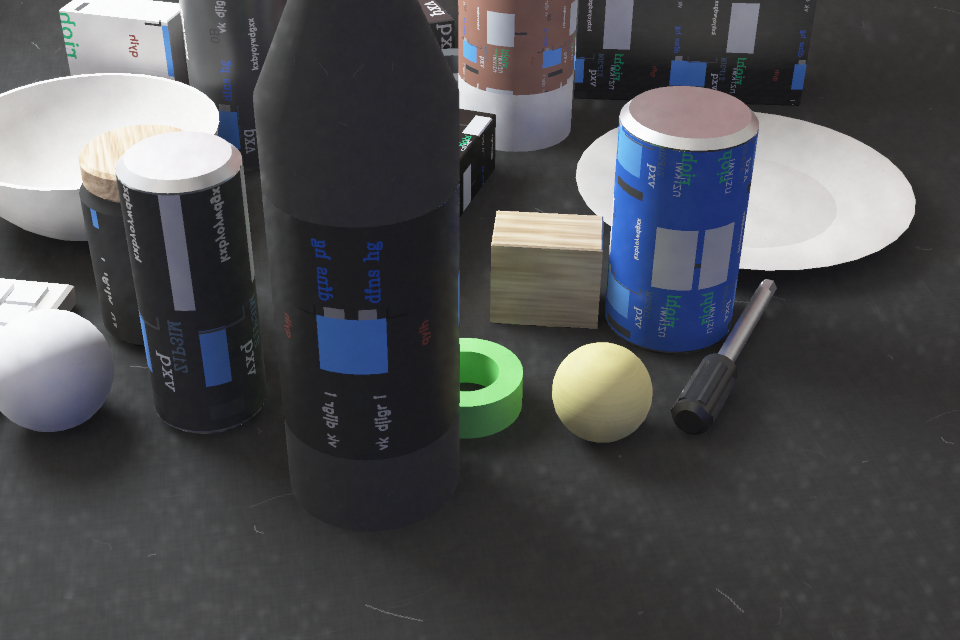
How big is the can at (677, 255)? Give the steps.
Physical size ≈ 13.3 cm
Edge pixels: (669, 354), (692, 86)
Apparent size = √((692 − 669)² + (354 − 86)²) = 269 px
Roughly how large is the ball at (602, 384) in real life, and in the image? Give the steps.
Physical size ≈ 4.5 cm
Edge pixels: (602, 342), (602, 442)
Apparent size = 442 − 342 = 100 px
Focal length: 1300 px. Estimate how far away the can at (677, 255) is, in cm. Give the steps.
Depth = focal length × physical size / apparent size = 1300 × 13.3 / 269 = 64.3 cm
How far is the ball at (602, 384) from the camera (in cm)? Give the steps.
Depth = focal length × physical size / apparent size = 1300 × 4.5 / 100 = 58.5 cm
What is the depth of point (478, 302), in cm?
70.1
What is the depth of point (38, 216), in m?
0.701
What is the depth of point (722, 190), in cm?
60.8
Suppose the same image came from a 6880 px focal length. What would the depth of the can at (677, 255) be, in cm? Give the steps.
Depth = focal length × physical size / apparent size = 6880 × 13.3 / 269 = 340.2 cm
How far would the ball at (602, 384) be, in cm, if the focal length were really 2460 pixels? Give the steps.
Depth = focal length × physical size / apparent size = 2460 × 4.5 / 100 = 110.7 cm
